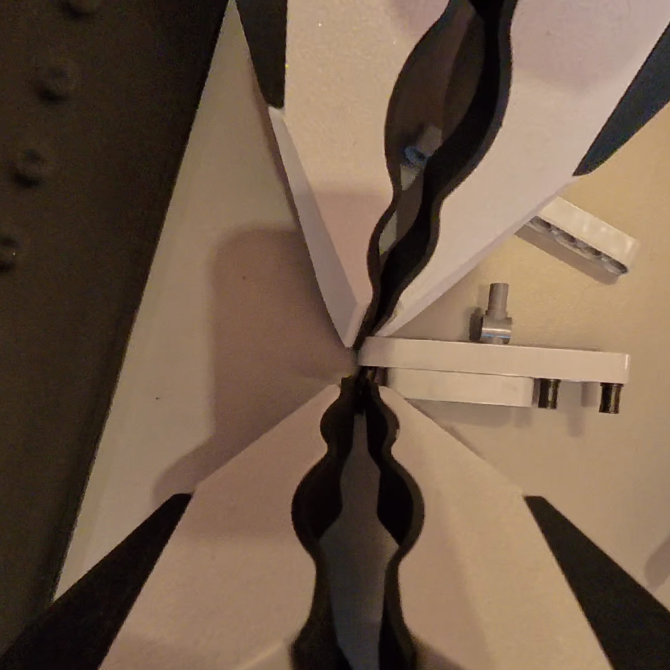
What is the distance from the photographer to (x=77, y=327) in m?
0.145

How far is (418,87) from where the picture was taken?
0.176m

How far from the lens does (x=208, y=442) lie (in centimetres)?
15.3

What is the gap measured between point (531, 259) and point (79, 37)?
0.129 m

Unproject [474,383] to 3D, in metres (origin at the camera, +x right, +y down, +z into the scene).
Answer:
(0.038, 0.014, 0.148)

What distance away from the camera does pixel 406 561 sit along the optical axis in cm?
7.6

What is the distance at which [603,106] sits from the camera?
105 millimetres

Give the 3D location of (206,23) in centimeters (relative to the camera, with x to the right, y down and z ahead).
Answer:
(-3.4, -8.1, 17.3)

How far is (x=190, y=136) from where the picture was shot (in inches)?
6.82

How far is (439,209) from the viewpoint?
4.65 inches

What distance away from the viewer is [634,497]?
0.149 meters

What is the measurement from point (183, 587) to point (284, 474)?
2.8cm

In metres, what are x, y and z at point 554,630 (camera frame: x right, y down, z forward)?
(0.028, 0.038, 0.064)

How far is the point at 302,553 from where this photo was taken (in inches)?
3.06
